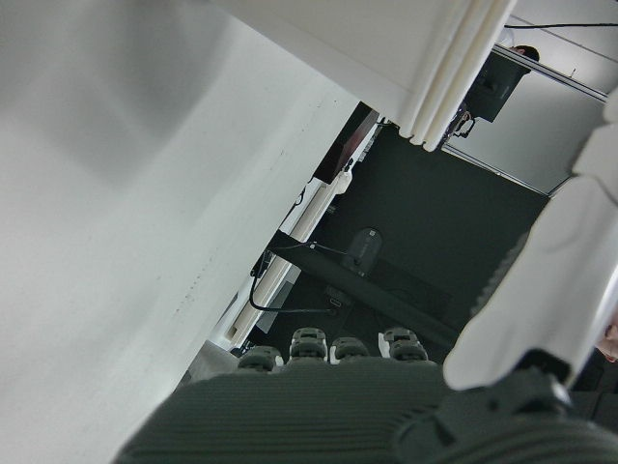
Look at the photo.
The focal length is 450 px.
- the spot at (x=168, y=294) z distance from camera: 12.7 in.
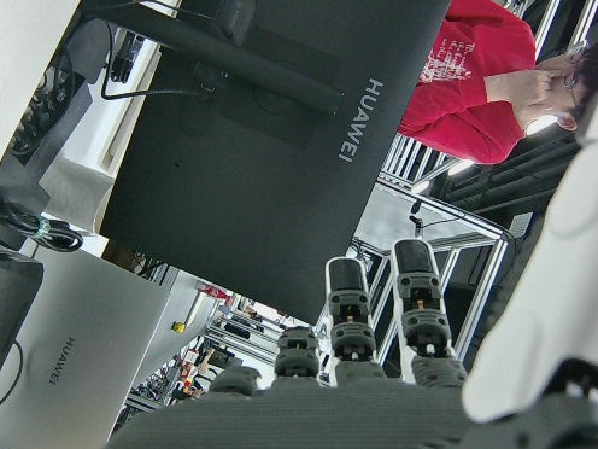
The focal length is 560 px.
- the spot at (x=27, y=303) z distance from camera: 28.8 in.
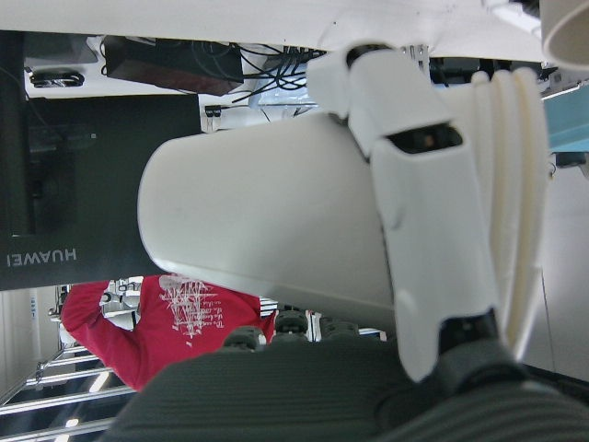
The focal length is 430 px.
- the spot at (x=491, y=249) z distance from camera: 3.6 in.
